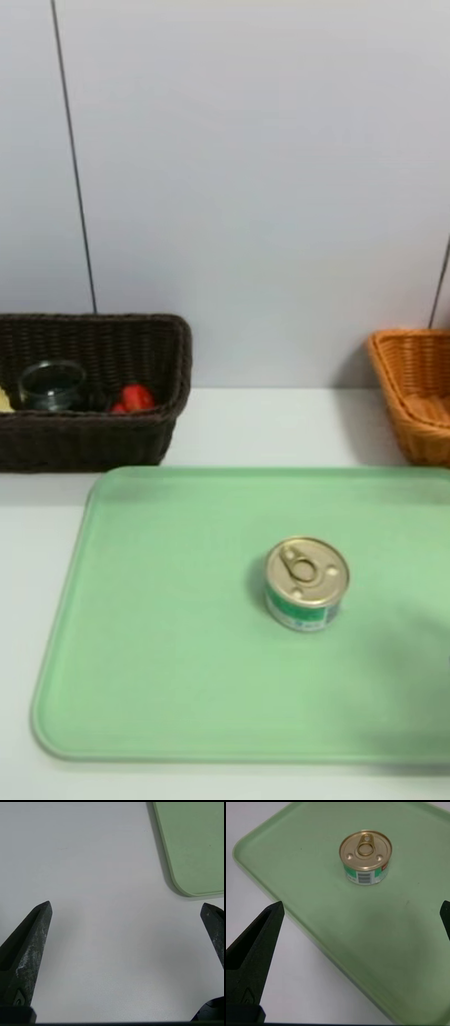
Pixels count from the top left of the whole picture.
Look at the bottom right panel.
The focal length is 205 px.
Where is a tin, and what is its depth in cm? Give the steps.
Pixel: (366, 857)
Opposite edges: (365, 830), (365, 884)
Span in the image = 884 − 830 = 54 px
Real span ≈ 7.1 cm
Depth = focal length × real span ÷ span in the image = 205 × 7.1 ÷ 54 = 27.0 cm
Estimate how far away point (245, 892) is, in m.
0.298
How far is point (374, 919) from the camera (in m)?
0.249
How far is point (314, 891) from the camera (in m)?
0.278
